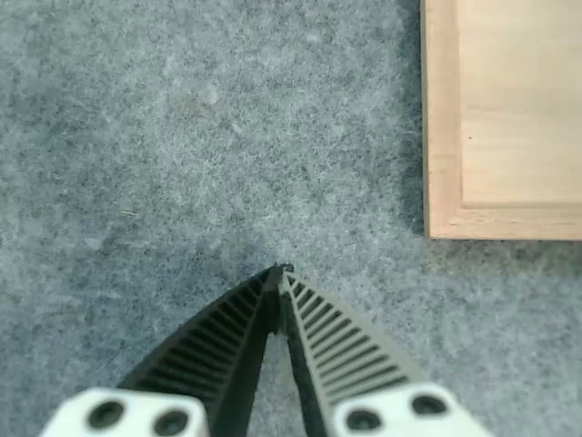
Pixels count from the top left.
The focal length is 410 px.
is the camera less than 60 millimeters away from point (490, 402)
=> No.
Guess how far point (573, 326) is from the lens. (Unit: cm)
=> 12.3 centimeters.
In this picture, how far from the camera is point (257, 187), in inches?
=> 5.4 inches.
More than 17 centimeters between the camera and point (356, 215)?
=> No.
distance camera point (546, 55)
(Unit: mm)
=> 130 millimeters.
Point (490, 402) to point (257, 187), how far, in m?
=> 0.098 meters.
